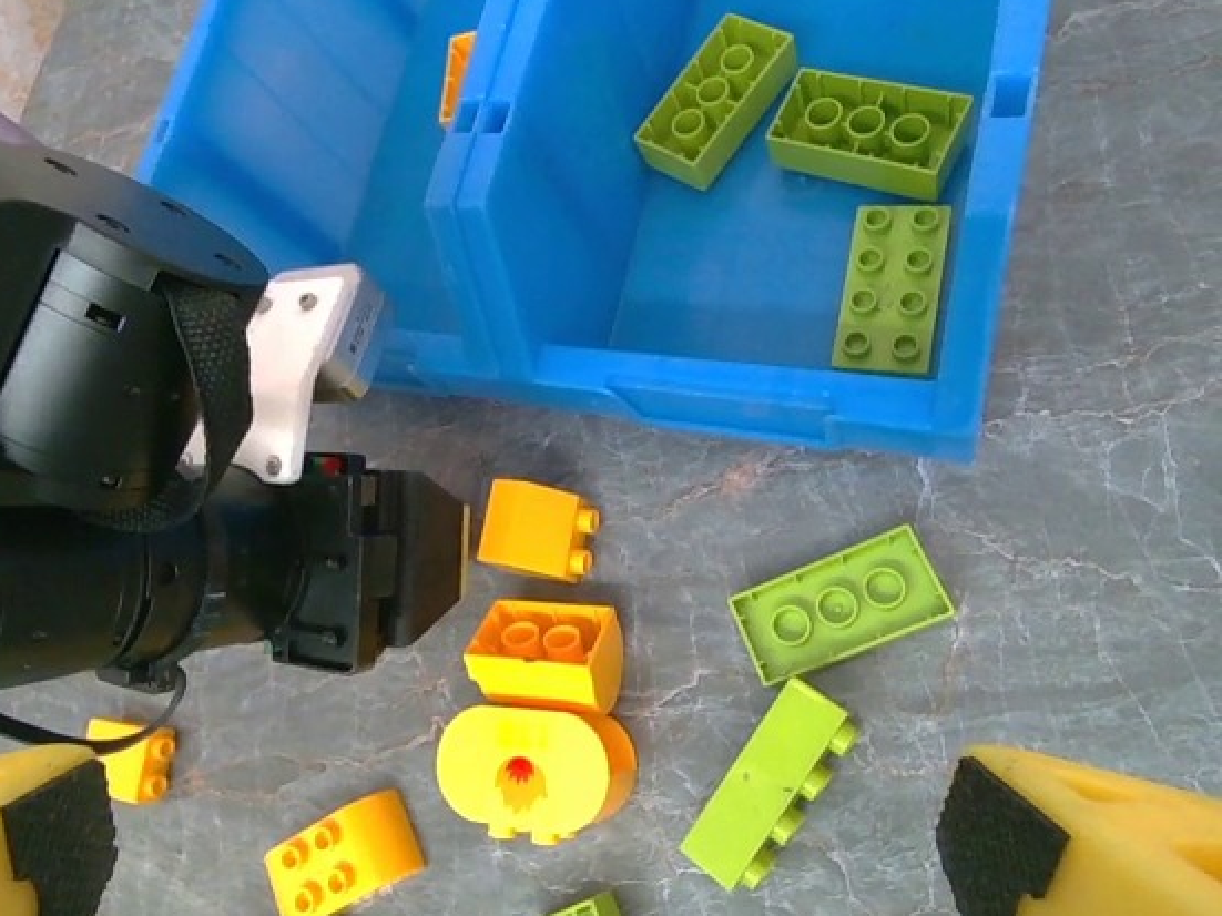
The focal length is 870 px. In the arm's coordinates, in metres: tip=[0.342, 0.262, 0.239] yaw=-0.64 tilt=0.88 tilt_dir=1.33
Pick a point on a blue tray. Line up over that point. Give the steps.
Blue tray: pixel (564, 278)
Spot straight below the gripper: (798, 773)
Gap right in the picture ≈ -0.060 m
Gap up in the picture ≈ 0.168 m
Picture right, in the arm's axes = (cos(yaw), sin(yaw)) = (cos(-0.64), sin(-0.64)) = (0.802, -0.597)
Picture up, in the arm's axes = (-sin(yaw), cos(yaw)) = (0.597, 0.802)
Move = gap right × picture right + gap up × picture up = -0.060 × (0.802, -0.597) + 0.168 × (0.597, 0.802) = (0.052, 0.171) m
Target = tip + move = (0.342, 0.262) + (0.052, 0.171) = (0.394, 0.433) m
Length of the move = √(0.052² + 0.171²) = 0.179 m
Lined up before moving (within 0.02 m)? 0.179 ≥ 0.02, so no
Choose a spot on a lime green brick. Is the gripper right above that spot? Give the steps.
Lime green brick: pixel (750, 817)
Spot straight below the gripper: (798, 773)
Gap right in the picture ≈ -0.015 m
Gap up in the picture ≈ -0.012 m
Picture right, in the arm's axes = (cos(yaw), sin(yaw)) = (cos(-0.64), sin(-0.64)) = (0.802, -0.597)
Picture up, in the arm's axes = (-sin(yaw), cos(yaw)) = (0.597, 0.802)
Move = gap right × picture right + gap up × picture up = -0.015 × (0.802, -0.597) + (-0.012) × (0.597, 0.802) = (-0.019, -0.001) m
Target = tip + move = (0.342, 0.262) + (-0.019, -0.001) = (0.323, 0.261) m
Length of the move = √((-0.019)² + (-0.001)²) = 0.019 m
Lined up (within 0.02 m)? 0.019 < 0.02, so yes
